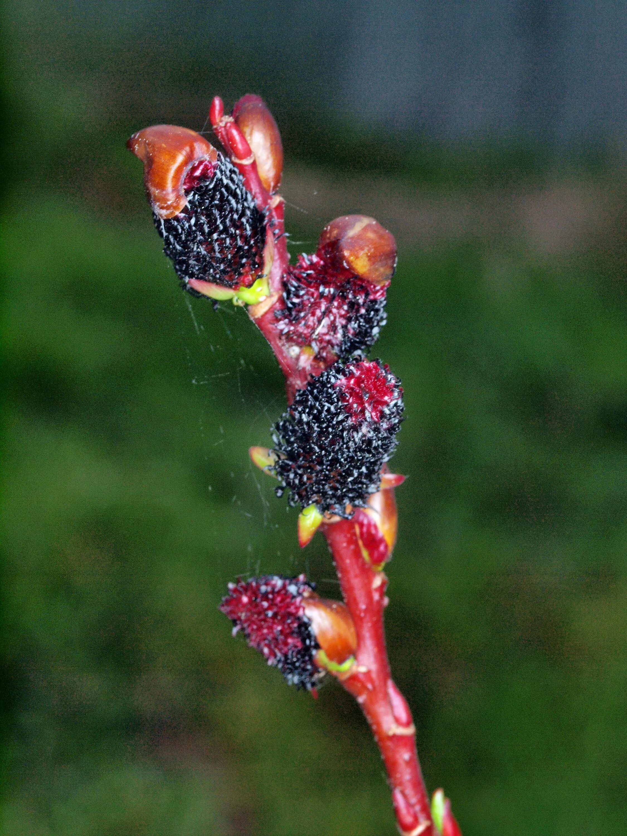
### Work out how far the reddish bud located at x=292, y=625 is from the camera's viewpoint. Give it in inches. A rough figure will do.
5 in

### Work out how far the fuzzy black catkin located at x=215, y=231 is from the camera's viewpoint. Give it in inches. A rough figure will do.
4 in

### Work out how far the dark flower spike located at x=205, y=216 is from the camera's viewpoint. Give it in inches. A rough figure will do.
4 in

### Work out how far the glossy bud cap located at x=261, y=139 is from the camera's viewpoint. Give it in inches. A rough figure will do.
4 in

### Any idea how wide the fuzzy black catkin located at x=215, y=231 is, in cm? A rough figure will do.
1 cm

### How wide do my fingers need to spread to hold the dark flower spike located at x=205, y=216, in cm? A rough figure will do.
1 cm

